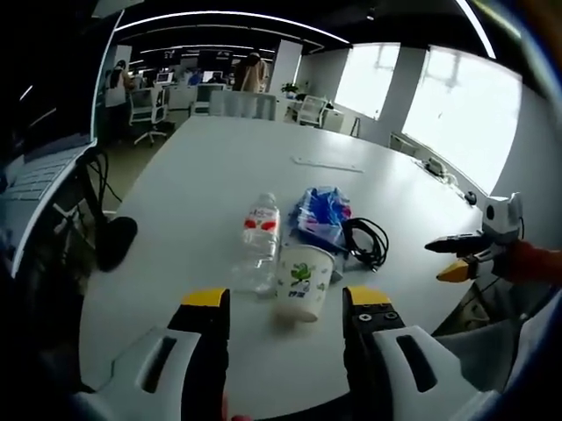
Seen from the camera, point (314, 317) lies at a depth of 0.175 m.
Ranking point (260, 103) and point (286, 194) by depth, the farther comes out as point (260, 103).
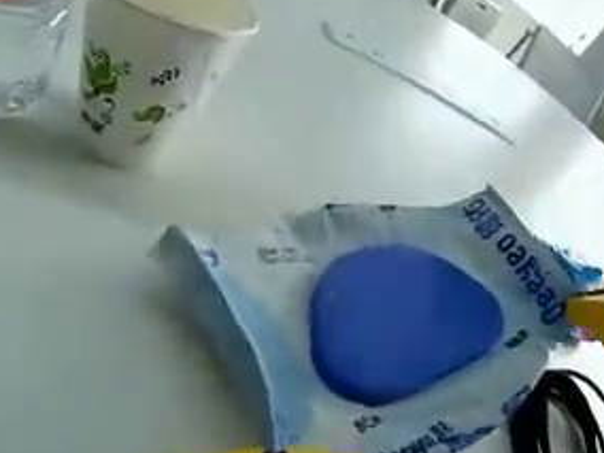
Seen from the camera, point (581, 345) lies at a depth of 0.308 m.
Ranking point (288, 143) and point (341, 118) by depth, the farther comes out as point (341, 118).
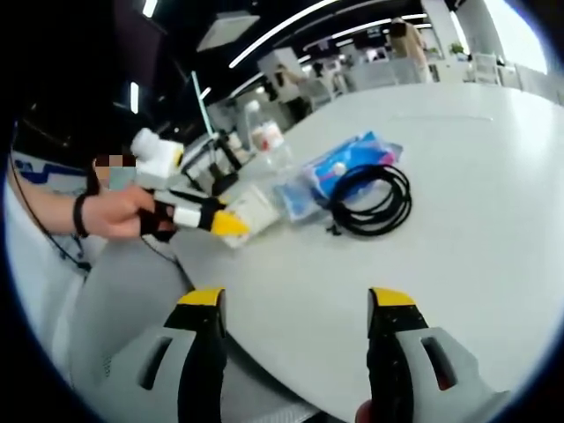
Seen from the camera, point (316, 56) lies at a depth of 2.652 m.
Ranking point (415, 125) and point (305, 89) by depth, the farther comes out as point (305, 89).
